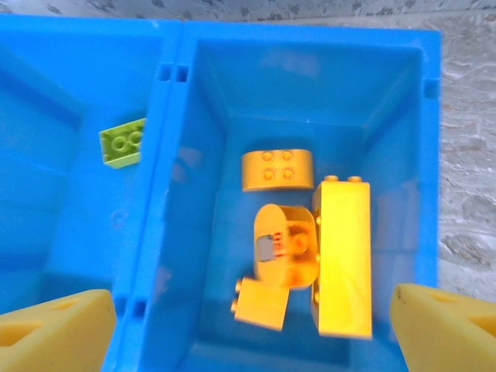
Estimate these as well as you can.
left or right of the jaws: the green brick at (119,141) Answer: left
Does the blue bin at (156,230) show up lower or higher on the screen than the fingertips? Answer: higher
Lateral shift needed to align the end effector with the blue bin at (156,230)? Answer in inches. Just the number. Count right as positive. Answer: -2.0
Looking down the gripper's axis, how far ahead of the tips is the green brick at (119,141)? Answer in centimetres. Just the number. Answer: 19.7
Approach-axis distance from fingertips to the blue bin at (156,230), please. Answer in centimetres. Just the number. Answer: 6.9
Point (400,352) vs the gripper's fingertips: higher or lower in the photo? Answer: lower
